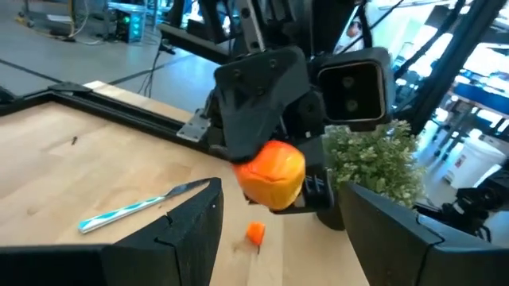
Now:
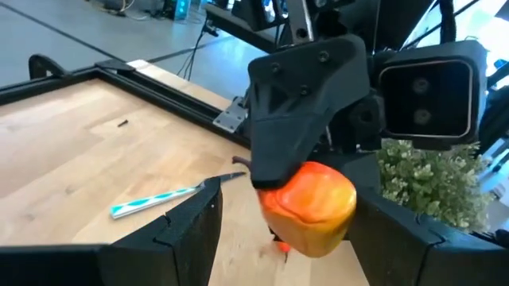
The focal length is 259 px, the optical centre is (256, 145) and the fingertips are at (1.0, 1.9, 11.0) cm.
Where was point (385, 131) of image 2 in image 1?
[326, 119]
